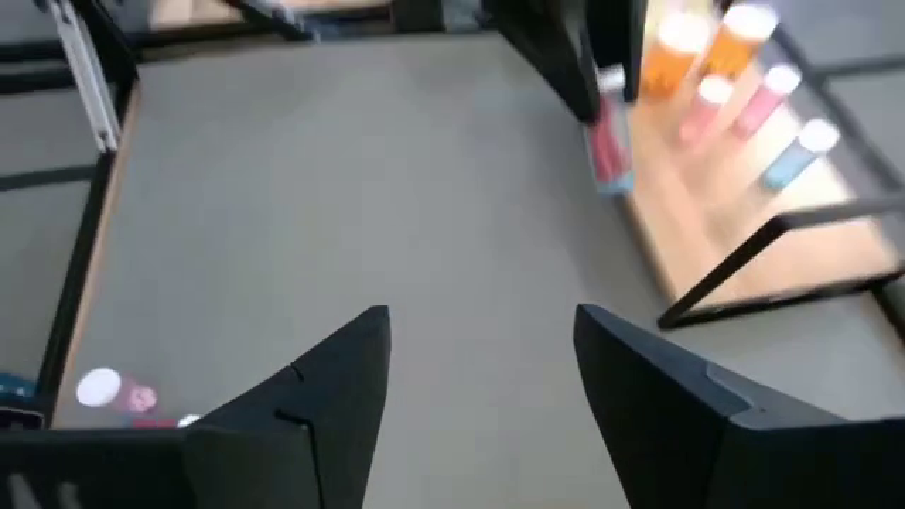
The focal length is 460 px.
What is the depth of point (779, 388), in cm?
37.9
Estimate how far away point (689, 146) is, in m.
0.444
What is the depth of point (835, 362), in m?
0.387
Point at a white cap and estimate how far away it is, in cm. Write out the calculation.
Location: (102, 382)
Opposite edges: (77, 387), (119, 387)
Apparent size = 119 - 77 = 42 px
Actual size ≈ 2.8 cm
Distance = focal length · actual size / apparent size = 460 · 2.8 / 42 = 30.7 cm
